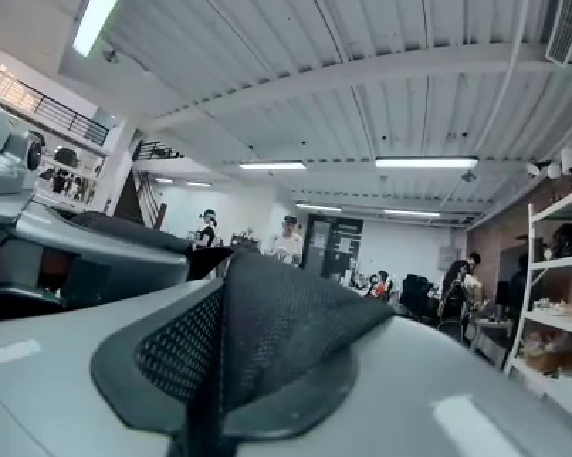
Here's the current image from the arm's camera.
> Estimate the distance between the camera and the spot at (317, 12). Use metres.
roughly 1.1 m
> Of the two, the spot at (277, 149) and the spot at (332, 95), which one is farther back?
the spot at (277, 149)
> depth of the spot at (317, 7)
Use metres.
roughly 1.1 m
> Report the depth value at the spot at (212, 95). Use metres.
roughly 2.4 m
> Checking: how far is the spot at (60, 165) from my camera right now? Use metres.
roughly 1.7 m
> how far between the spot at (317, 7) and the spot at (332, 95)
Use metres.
roughly 1.1 m
